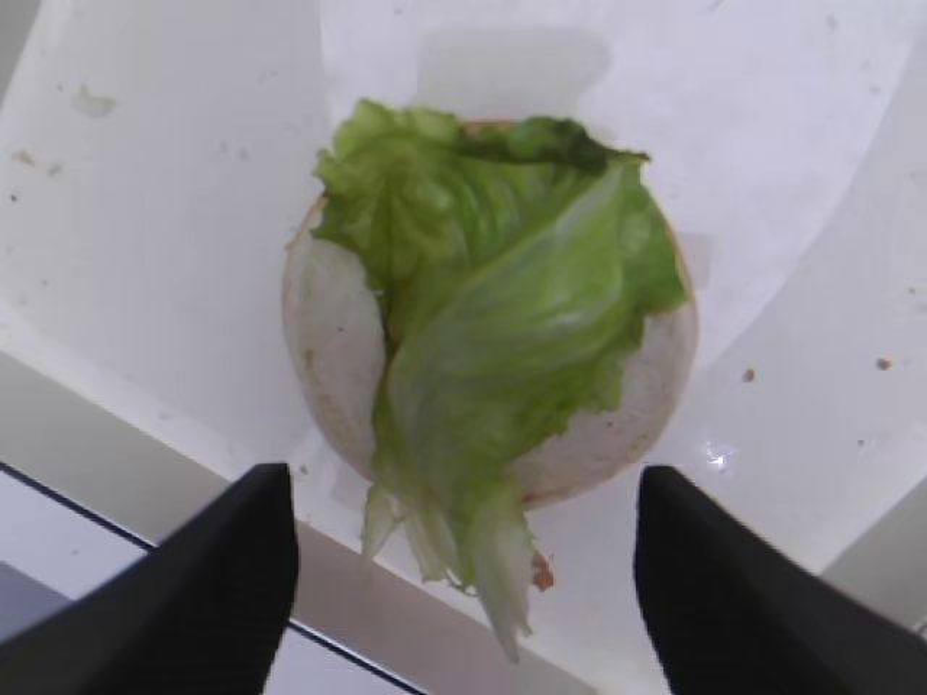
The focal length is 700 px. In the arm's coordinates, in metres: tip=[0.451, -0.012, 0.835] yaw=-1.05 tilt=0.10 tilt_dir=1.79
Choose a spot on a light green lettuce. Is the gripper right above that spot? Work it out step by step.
Light green lettuce: pixel (493, 335)
Going straight down, the gripper lands at: (477, 449)
Offset right in the image: about 0.002 m
Offset up in the image: about 0.026 m
Image right, in the arm's axes = (cos(yaw), sin(yaw)) = (cos(-1.05), sin(-1.05)) = (0.498, -0.867)
Image up, in the arm's axes = (-sin(yaw), cos(yaw)) = (0.867, 0.498)
Move = offset right * image right + offset up * image up = 0.002 * (0.498, -0.867) + 0.026 * (0.867, 0.498) = (0.024, 0.011) m
New position = tip + move = (0.451, -0.012) + (0.024, 0.011) = (0.475, -0.001) m
Length of the move = sqrt(0.024^2 + 0.011^2) = 0.026 m
Lined up (within 0.02 m)? 0.026 >= 0.02, so no
